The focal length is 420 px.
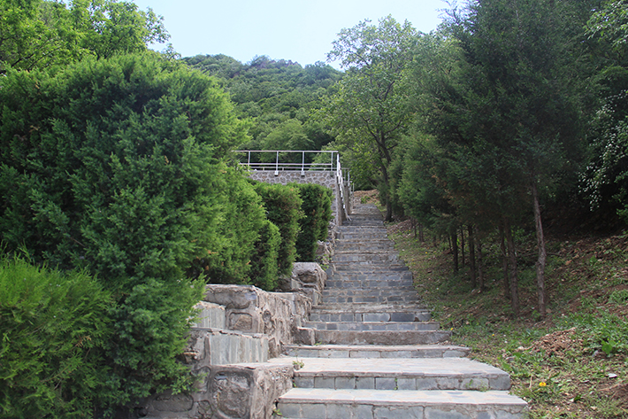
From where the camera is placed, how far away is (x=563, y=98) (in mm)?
5929

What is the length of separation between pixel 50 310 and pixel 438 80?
250 inches

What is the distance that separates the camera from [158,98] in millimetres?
3216

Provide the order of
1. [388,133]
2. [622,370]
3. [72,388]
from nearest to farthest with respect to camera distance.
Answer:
[72,388]
[622,370]
[388,133]

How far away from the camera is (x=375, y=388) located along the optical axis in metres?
4.36

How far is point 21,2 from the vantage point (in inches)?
303

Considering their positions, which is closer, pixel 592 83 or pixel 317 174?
pixel 592 83

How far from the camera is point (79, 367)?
2519 mm

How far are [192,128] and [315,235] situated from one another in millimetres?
7099

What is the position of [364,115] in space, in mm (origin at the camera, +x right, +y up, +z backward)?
(2158, 3995, -17891)

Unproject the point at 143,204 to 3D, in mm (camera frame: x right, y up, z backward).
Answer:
(-1167, 37, -2864)

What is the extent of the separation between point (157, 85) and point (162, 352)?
1.95m

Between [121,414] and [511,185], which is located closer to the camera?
[121,414]

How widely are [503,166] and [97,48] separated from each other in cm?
1013

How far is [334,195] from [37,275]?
15248 mm

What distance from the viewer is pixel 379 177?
21.5 m

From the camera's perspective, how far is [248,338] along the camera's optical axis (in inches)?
163

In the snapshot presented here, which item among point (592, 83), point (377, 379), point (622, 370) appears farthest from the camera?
point (592, 83)

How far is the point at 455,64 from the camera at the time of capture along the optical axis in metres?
6.84

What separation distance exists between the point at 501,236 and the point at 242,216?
4.56 metres

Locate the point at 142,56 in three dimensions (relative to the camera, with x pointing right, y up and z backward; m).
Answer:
(-1.41, 1.26, -3.42)

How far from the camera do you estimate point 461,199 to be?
6776 mm
